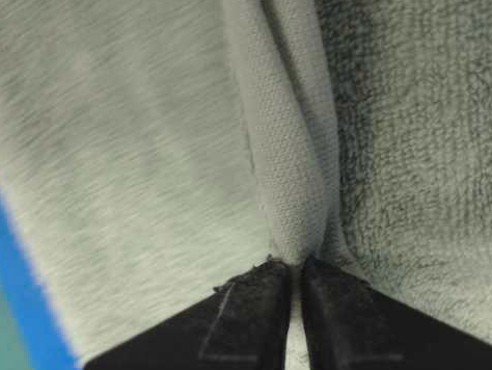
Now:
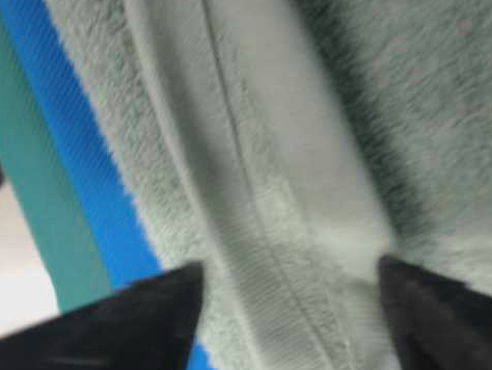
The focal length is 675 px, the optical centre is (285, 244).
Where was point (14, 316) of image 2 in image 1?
out of view
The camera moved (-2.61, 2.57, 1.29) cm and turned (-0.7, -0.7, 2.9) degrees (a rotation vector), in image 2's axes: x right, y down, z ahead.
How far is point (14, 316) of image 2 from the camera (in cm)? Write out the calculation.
Same point in image 1: out of view, so can't triangulate
Depth by eye: about 22.9 cm
